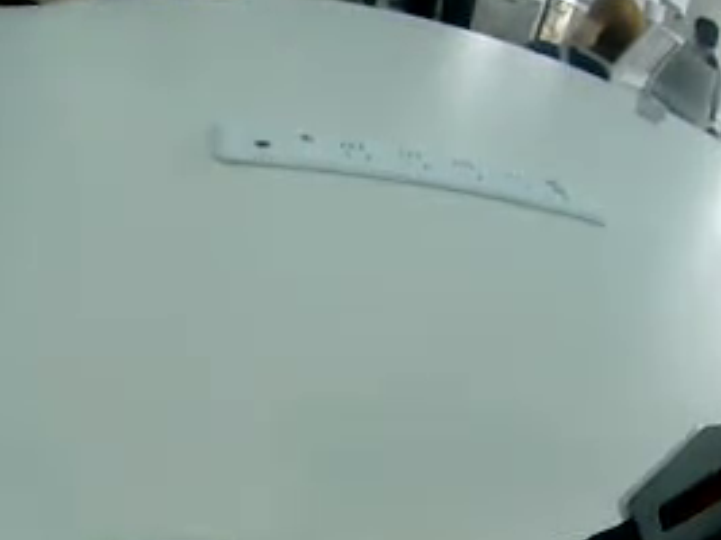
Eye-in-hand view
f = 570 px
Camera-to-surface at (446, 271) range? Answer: About 29.9 cm
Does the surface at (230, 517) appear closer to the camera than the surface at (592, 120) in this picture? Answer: Yep
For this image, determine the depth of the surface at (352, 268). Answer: About 27.7 cm
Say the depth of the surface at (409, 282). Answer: About 28.2 cm
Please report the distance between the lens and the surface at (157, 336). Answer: About 21.0 cm
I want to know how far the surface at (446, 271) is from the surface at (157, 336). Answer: About 15.4 cm
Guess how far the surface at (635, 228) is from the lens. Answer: About 44.5 cm
